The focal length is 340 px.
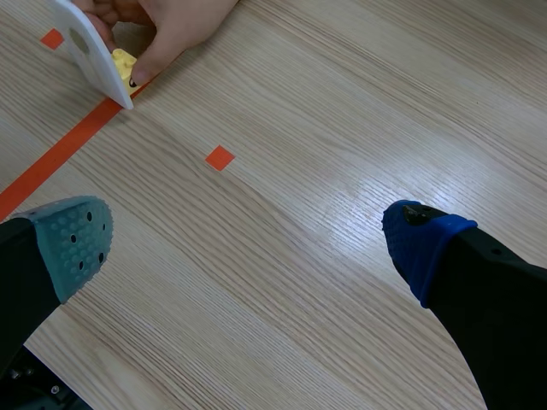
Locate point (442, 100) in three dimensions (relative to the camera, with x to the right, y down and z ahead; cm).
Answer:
(16.8, -10.6, 34.1)

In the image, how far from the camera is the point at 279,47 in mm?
350

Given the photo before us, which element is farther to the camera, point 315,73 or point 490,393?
point 315,73

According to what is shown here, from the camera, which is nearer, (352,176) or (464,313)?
(464,313)

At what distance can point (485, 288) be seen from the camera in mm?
74

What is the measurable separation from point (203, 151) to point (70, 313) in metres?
0.169

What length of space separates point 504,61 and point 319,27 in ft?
0.683

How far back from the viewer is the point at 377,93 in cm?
33.9

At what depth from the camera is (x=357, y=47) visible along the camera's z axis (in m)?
0.356

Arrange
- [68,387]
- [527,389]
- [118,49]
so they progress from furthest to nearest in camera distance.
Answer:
[118,49]
[68,387]
[527,389]

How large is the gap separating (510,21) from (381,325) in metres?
0.379

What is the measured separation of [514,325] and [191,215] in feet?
0.827

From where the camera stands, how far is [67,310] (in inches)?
10.06

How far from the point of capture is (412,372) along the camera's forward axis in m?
0.257

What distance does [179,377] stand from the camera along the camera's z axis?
0.808 ft

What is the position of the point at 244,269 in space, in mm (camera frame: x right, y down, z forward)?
(-28, 54, 275)

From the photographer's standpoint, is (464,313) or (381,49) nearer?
(464,313)

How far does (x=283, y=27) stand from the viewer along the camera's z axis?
359 mm

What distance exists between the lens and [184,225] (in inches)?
11.16

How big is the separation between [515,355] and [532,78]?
16.00 inches

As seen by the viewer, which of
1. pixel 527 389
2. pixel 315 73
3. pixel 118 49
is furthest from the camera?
pixel 315 73

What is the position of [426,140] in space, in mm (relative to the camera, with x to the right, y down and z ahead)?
(144, -61, 325)
